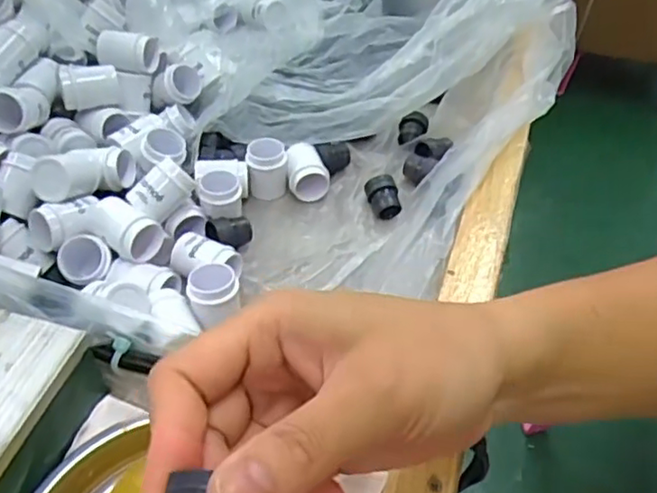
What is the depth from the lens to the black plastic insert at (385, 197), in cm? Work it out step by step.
Edges: (374, 176), (391, 218)
True span parallel to the image plane ≈ 3.0 cm
Apparent span = √((391 − 374)² + (218 − 176)²) = 45 px
Focal length ≈ 620 px
Distance = focal length × true span ÷ apparent span = 620 × 3.0 ÷ 45 = 41.3 cm
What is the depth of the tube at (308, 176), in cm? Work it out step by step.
Edges: (307, 143), (307, 202)
True span parallel to the image plane ≈ 4.0 cm
Apparent span = 202 − 143 = 59 px
Distance = focal length × true span ÷ apparent span = 620 × 4.0 ÷ 59 = 42.0 cm
